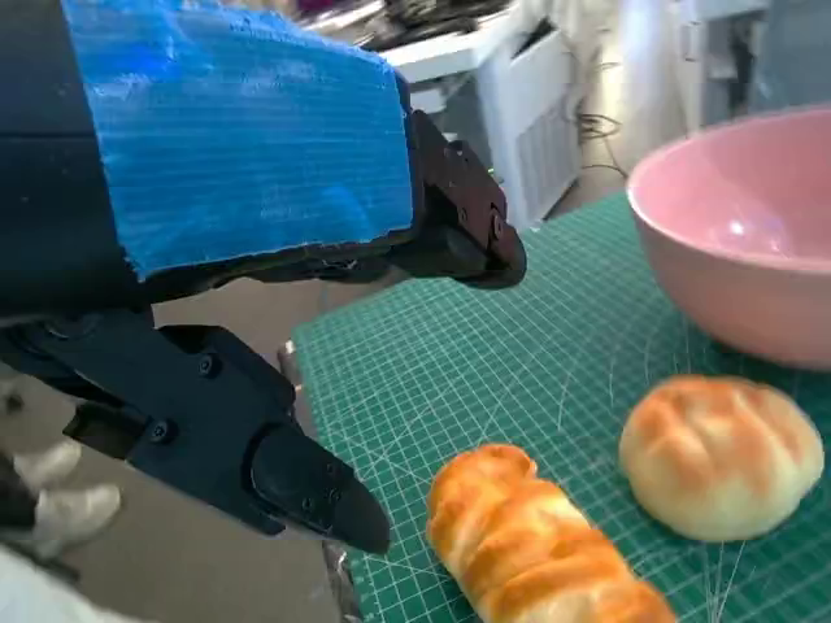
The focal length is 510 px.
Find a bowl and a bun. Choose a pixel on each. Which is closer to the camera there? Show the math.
Bowl: pixel (747, 239), depth ≈ 34.5 cm
Bun: pixel (721, 454), depth ≈ 20.7 cm
Depths: 20.7 < 34.5
Closer to the camera: bun
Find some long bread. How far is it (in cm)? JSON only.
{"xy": [540, 544], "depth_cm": 18.8}
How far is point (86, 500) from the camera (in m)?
1.317
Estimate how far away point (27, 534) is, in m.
1.182
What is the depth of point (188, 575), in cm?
109.8
